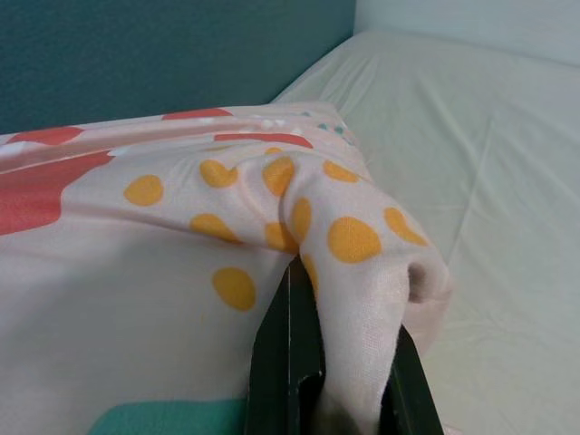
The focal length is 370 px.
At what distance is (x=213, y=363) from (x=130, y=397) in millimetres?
18

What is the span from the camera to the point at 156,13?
0.421 meters

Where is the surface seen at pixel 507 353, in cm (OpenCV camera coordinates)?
(21.0, 13.3, 35.2)

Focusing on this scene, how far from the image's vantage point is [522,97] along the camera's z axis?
65.7 cm

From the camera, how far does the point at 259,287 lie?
3.90 inches

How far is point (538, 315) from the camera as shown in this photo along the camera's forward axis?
14.83 inches

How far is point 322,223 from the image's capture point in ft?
0.286

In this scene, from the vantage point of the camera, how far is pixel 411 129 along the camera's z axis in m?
0.596

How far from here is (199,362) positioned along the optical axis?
0.083m

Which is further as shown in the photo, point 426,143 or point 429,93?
point 429,93

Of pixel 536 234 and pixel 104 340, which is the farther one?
pixel 536 234

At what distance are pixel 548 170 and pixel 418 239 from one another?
0.563 metres

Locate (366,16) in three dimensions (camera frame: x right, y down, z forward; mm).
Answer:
(188, -480, 885)

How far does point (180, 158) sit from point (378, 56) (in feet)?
2.464

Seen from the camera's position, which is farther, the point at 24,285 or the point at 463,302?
the point at 463,302

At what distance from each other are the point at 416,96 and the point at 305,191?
2.098 ft

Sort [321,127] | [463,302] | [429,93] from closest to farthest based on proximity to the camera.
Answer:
1. [321,127]
2. [463,302]
3. [429,93]

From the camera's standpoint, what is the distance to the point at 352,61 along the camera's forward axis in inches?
29.60

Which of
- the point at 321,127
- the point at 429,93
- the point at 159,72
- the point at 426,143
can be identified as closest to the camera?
the point at 321,127

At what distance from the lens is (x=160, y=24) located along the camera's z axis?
1.420ft

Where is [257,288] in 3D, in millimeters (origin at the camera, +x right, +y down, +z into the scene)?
(-8, 20, 99)

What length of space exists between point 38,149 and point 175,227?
0.080 meters

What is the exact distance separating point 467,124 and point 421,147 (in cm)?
10.7
